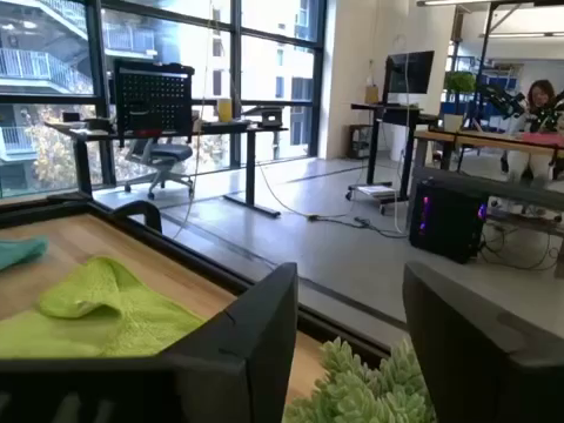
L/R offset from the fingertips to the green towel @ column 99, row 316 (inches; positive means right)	-9.3
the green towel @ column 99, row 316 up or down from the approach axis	down
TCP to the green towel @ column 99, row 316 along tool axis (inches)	9.1
